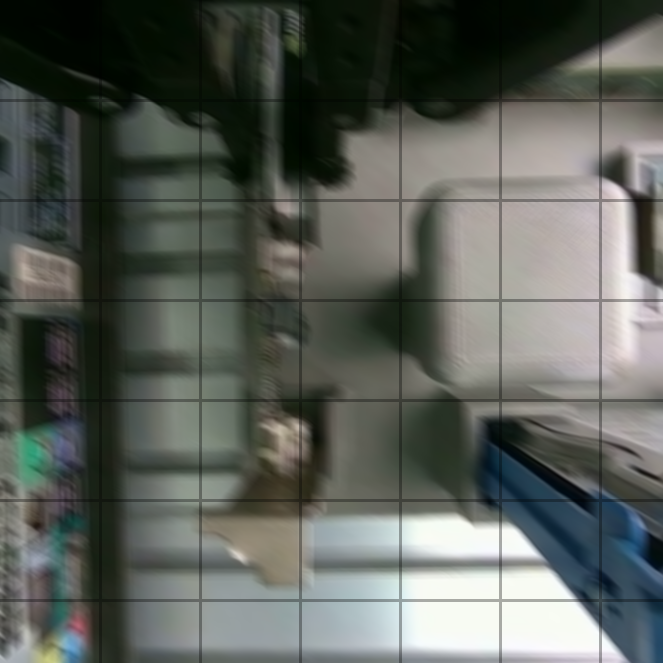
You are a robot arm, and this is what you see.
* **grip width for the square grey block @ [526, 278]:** 29mm
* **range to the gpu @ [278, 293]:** 155mm
